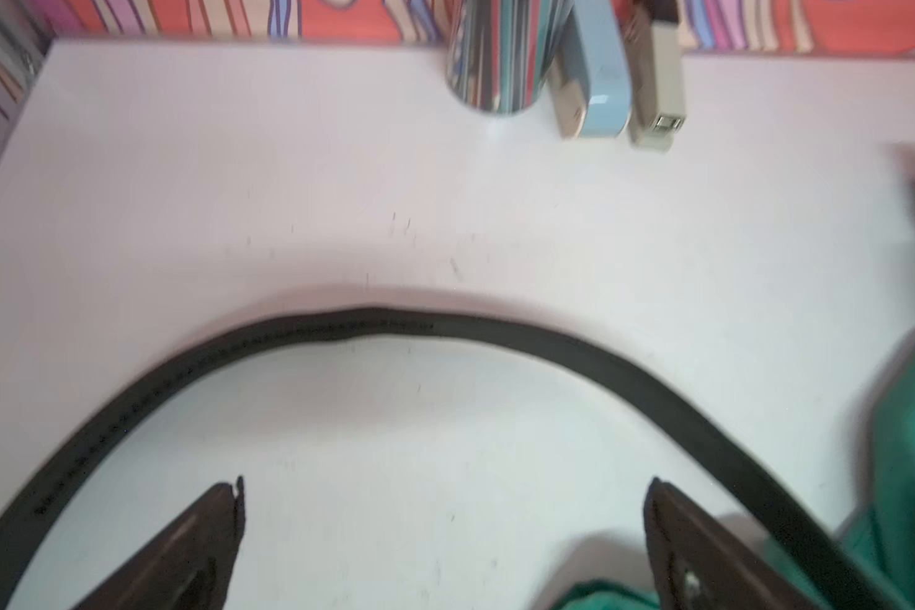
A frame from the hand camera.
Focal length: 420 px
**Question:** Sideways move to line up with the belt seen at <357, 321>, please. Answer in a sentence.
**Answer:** The left-right offset of the belt seen at <357, 321> with respect to the end effector is 0.049 m to the left.

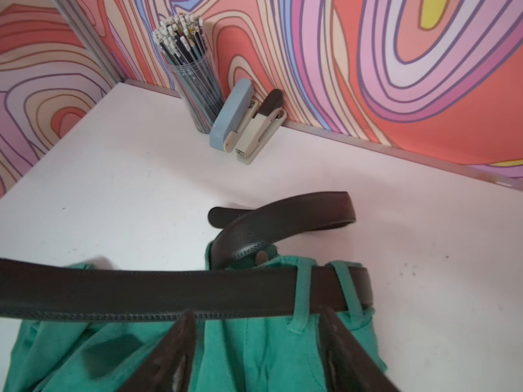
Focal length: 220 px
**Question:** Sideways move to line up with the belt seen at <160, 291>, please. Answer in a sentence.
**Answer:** The left-right offset of the belt seen at <160, 291> with respect to the end effector is 0.076 m to the left.

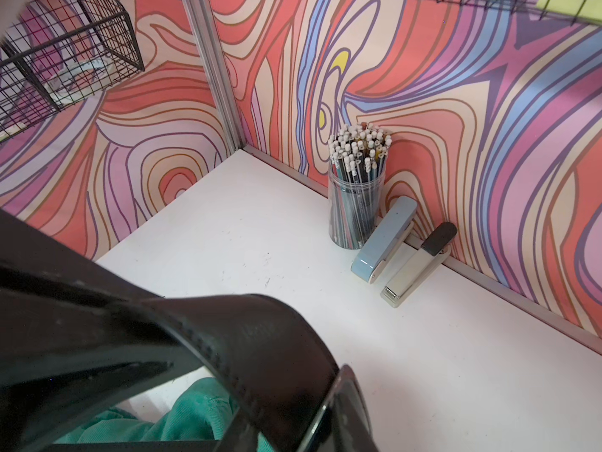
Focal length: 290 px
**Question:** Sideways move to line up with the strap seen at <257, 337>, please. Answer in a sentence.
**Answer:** The left-right offset of the strap seen at <257, 337> with respect to the end effector is 0.014 m to the left.

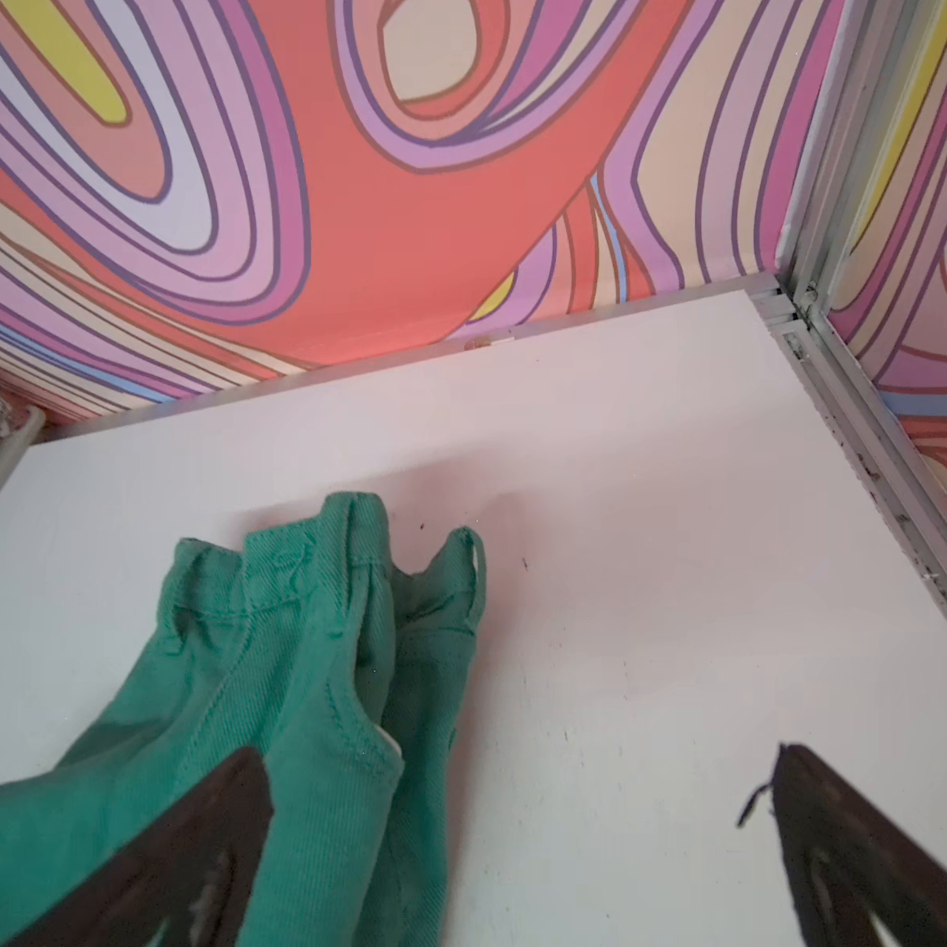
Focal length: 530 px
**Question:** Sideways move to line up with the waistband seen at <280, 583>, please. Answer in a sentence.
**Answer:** The left-right offset of the waistband seen at <280, 583> with respect to the end effector is 0.118 m to the left.

